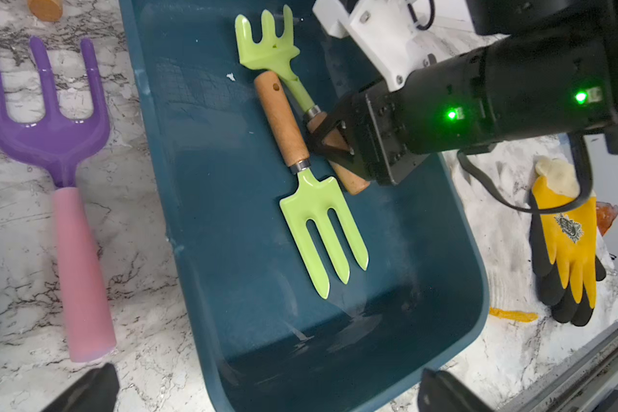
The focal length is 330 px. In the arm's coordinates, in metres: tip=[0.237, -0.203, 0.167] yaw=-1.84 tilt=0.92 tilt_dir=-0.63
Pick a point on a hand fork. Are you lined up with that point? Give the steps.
Hand fork: pixel (312, 198)
Spot straight below the gripper: (198, 361)
Gap right in the picture ≈ 0.112 m
Gap up in the picture ≈ 0.121 m
Picture right, in the arm's axes = (cos(yaw), sin(yaw)) = (cos(-1.84), sin(-1.84)) = (-0.266, -0.964)
Picture up, in the arm's axes = (-sin(yaw), cos(yaw)) = (0.964, -0.266)
Move = gap right · picture right + gap up · picture up = 0.112 · (-0.266, -0.964) + 0.121 · (0.964, -0.266) = (0.087, -0.140) m
Target = tip + move = (0.237, -0.203) + (0.087, -0.140) = (0.324, -0.343) m
Length of the move = √(0.087² + (-0.140)²) = 0.165 m
Lined up (within 0.02 m)? 0.165 ≥ 0.02, so no
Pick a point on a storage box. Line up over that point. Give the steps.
Storage box: pixel (209, 213)
Spot straight below the gripper: (198, 361)
Gap right in the picture ≈ 0.018 m
Gap up in the picture ≈ 0.096 m
Picture right, in the arm's axes = (cos(yaw), sin(yaw)) = (cos(-1.84), sin(-1.84)) = (-0.266, -0.964)
Picture up, in the arm's axes = (-sin(yaw), cos(yaw)) = (0.964, -0.266)
Move = gap right · picture right + gap up · picture up = 0.018 · (-0.266, -0.964) + 0.096 · (0.964, -0.266) = (0.088, -0.043) m
Target = tip + move = (0.237, -0.203) + (0.088, -0.043) = (0.325, -0.246) m
Length of the move = √(0.088² + (-0.043)²) = 0.098 m
Lined up before moving (within 0.02 m)? 0.098 ≥ 0.02, so no
